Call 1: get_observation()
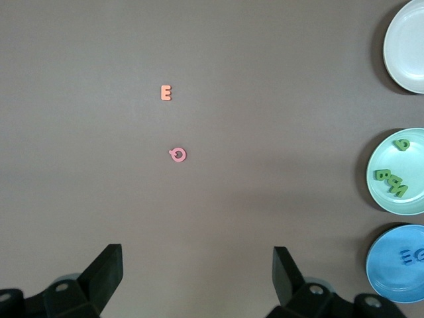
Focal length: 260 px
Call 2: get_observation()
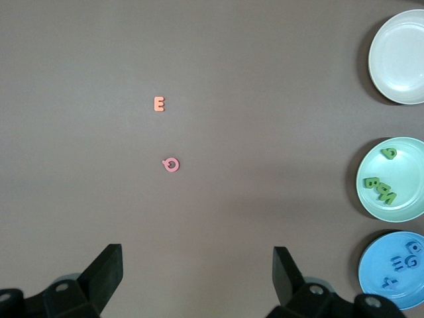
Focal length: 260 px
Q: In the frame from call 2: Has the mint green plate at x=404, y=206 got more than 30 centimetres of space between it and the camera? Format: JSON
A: {"value": true}
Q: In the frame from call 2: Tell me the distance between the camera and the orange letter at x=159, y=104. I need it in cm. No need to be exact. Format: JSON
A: {"value_cm": 58}
